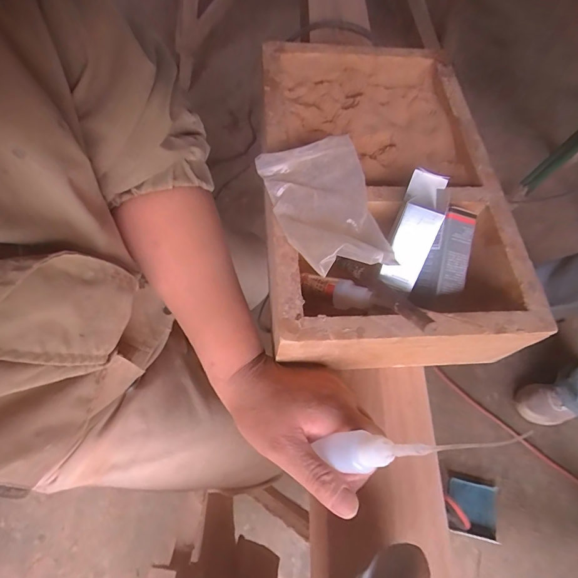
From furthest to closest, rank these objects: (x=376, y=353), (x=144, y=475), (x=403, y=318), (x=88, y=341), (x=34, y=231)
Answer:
(x=144, y=475) → (x=376, y=353) → (x=403, y=318) → (x=88, y=341) → (x=34, y=231)

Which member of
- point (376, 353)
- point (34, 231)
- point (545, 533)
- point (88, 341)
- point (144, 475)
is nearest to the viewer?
point (34, 231)

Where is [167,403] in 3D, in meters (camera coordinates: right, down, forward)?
(-0.135, 0.128, 0.411)

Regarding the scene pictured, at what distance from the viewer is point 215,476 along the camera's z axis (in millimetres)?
429

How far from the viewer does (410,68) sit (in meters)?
0.36

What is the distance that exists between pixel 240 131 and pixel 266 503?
1059 mm

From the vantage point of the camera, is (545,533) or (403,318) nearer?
(403,318)

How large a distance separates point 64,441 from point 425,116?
396 mm

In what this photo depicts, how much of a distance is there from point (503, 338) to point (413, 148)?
186 millimetres

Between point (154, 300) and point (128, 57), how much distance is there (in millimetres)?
210

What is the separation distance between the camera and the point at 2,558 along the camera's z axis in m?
0.76

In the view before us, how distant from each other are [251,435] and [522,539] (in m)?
0.94

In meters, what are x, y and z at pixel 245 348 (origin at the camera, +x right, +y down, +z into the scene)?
(-0.030, 0.042, 0.258)

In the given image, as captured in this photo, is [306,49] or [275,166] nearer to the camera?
[275,166]

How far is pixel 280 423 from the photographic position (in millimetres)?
230

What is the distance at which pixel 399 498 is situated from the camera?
260 mm

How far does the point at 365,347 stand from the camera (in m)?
0.25

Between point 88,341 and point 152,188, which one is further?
point 152,188

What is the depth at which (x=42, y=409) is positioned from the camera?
216 mm

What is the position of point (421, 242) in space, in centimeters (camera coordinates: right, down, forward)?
(10.4, -3.7, 29.1)

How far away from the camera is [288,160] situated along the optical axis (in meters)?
0.28

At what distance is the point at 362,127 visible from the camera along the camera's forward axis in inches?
12.79

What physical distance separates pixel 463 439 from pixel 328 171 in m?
0.91
